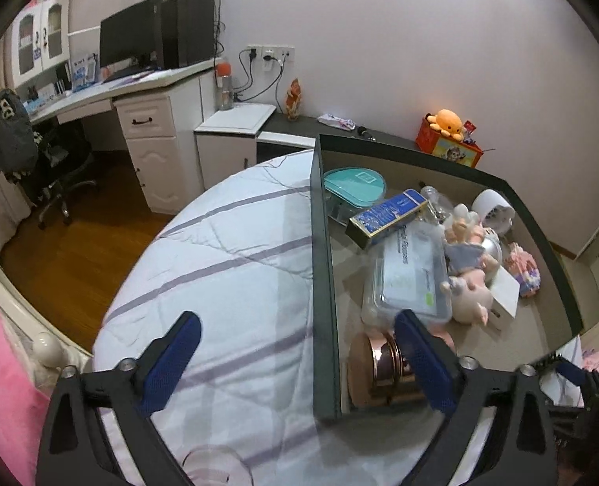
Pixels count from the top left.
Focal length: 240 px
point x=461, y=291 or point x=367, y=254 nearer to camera point x=461, y=291
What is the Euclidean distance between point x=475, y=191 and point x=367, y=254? 20.8cm
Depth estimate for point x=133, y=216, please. 114.2cm
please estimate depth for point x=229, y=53 95.7cm
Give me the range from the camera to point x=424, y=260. 15.9cm
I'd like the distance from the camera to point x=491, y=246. 15.9cm
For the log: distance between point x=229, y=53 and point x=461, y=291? 141.4cm
